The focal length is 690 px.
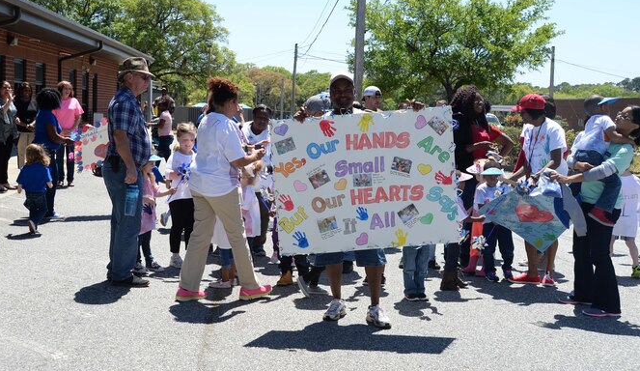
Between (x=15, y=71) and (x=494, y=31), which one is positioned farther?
(x=494, y=31)

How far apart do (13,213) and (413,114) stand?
23.5 feet

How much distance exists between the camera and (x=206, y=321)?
224 inches

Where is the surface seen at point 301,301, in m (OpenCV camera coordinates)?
(-0.17, 1.10, 6.49)

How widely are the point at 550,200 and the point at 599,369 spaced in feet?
7.78

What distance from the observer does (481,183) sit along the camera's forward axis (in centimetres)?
784

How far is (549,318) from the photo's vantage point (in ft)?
20.0

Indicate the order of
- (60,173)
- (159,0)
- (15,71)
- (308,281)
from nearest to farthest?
(308,281), (60,173), (15,71), (159,0)

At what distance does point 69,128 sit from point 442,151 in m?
7.43

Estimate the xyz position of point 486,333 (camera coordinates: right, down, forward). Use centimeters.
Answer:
(134, 120, 555)

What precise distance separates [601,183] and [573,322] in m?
1.29

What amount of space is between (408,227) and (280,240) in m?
1.08

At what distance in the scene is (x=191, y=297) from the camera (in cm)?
627

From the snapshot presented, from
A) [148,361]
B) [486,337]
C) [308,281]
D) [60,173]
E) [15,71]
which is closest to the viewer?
[148,361]

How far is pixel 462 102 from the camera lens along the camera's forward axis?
280 inches

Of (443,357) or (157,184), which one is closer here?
(443,357)

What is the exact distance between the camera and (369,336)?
17.7 feet

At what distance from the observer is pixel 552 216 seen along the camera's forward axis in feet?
22.5

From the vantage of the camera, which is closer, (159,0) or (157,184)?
(157,184)

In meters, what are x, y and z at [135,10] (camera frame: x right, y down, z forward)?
(-16.61, -15.78, 61.69)

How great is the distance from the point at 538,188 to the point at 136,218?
3949mm

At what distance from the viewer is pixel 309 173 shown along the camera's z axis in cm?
571

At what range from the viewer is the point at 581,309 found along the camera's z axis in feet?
21.0
